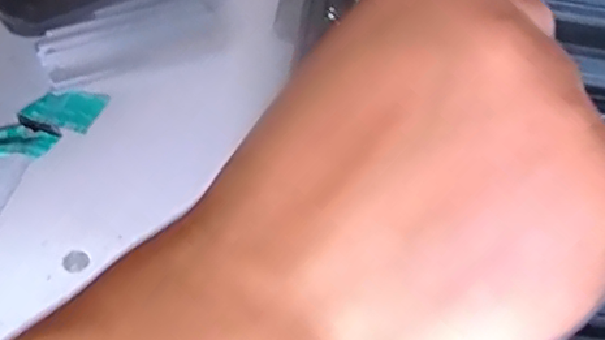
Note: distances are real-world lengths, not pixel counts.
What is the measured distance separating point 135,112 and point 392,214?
0.52 m

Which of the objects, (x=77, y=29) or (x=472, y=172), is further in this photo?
(x=77, y=29)

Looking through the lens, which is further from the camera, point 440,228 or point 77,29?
point 77,29

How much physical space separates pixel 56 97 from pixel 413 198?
54.8 centimetres

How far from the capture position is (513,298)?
0.468 feet

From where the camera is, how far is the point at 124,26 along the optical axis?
672 mm

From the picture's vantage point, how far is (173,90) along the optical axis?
0.66 m

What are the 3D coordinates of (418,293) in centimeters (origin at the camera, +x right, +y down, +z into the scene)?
(2.3, 2.4, 14.5)

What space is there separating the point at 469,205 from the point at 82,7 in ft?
1.99

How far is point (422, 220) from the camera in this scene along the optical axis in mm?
146

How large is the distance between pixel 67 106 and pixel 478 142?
1.791ft

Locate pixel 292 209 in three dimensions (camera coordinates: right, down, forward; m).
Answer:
(-0.002, 0.008, 0.150)

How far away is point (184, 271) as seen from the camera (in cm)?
14.3

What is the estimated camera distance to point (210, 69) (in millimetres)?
677

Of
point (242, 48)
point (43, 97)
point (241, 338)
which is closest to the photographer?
point (241, 338)

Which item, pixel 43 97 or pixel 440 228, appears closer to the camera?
pixel 440 228

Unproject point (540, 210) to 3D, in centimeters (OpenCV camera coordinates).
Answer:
(4.6, 0.8, 14.2)

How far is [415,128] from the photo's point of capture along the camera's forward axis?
0.487 feet

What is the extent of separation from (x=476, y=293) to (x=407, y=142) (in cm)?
3.2

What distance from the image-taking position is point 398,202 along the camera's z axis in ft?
0.48

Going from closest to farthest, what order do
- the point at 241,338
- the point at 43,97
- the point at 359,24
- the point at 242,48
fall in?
the point at 241,338, the point at 359,24, the point at 43,97, the point at 242,48

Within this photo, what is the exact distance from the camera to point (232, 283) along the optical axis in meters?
0.14
